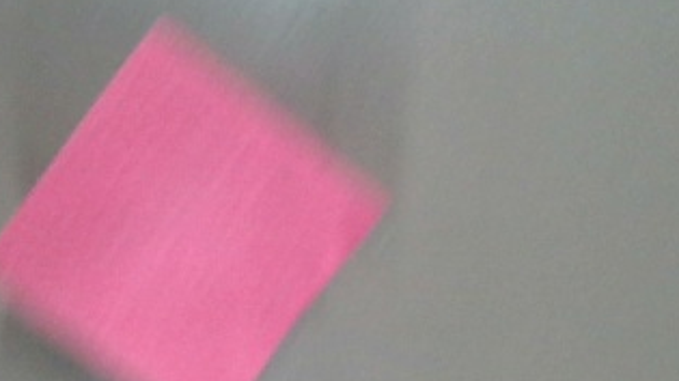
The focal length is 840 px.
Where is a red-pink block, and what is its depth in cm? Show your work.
Pixel: (184, 229)
Opposite edges: (63, 145), (296, 322)
Apparent size = √((296 − 63)² + (322 − 145)²) = 293 px
Physical size ≈ 5.9 cm
Depth = focal length × physical size / apparent size = 840 × 5.9 / 293 = 16.9 cm
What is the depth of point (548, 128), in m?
0.23
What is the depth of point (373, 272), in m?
0.23
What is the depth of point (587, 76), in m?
0.23
